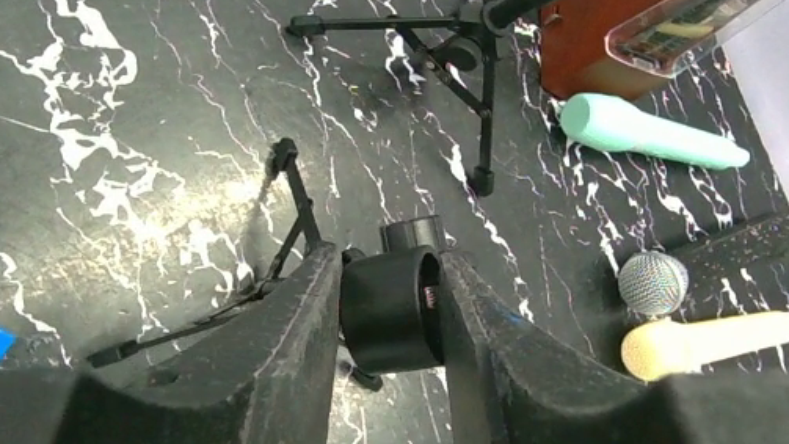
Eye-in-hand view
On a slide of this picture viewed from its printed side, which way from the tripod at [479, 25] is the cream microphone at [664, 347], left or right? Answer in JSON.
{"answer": "right"}

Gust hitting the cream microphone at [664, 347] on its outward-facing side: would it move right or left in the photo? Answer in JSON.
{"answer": "left"}

